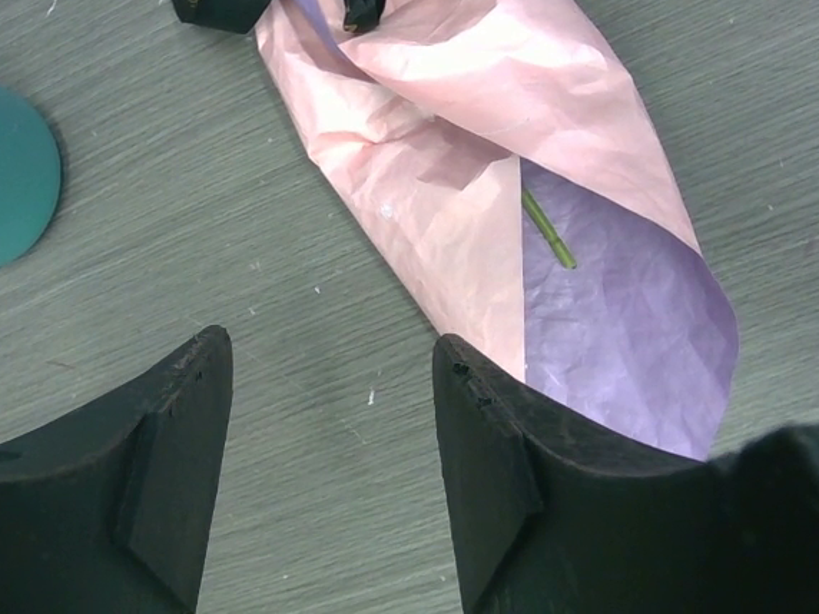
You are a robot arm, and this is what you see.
**Question:** Determine whether the black ribbon at (224, 2) lies to the right or left of the gripper in image coordinates.
A. right B. left
**Answer:** B.

**Question:** Compared to the pink paper at (458, 102), does the black ribbon at (224, 2) lie to the left or the right in this wrist-camera image?
A. left B. right
**Answer:** A.

**Question:** Direction in the image for moving the pink paper at (458, 102) to the black ribbon at (224, 2)? Select up or down.
A. down B. up
**Answer:** B.

